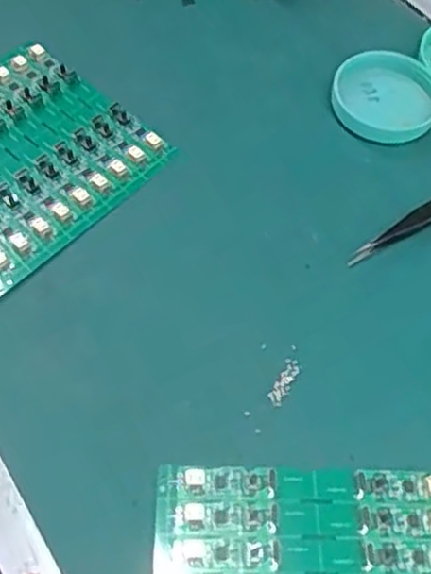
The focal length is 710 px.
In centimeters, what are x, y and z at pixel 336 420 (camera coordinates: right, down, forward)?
(5.5, 6.0, 33.6)

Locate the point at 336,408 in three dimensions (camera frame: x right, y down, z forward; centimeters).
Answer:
(5.6, 5.5, 33.9)

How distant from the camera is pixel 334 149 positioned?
0.42 m

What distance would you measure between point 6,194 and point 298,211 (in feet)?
0.53

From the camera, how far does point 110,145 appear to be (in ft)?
1.34

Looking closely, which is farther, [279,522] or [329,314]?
[329,314]

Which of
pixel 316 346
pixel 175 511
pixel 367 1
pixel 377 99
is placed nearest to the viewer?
pixel 175 511

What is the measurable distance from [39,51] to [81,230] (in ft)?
0.45

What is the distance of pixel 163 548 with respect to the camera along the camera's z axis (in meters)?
0.30

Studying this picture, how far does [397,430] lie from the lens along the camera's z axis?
33.5 centimetres

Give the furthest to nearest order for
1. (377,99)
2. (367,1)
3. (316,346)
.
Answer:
(367,1), (377,99), (316,346)

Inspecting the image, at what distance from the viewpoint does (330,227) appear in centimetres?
39.0

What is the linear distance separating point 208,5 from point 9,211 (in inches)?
8.34

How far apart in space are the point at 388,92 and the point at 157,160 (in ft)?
0.49

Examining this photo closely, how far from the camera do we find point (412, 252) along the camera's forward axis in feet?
1.26

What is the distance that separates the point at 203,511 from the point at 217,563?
0.02 metres

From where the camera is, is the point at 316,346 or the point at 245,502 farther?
the point at 316,346

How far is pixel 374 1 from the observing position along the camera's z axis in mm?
475

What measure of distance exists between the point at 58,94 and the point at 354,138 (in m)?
0.18

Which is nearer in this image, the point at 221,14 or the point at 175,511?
the point at 175,511

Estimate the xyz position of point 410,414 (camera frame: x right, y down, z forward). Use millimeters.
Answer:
(90, 58, 339)

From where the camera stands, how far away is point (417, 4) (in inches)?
18.97

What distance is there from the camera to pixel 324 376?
1.139 ft
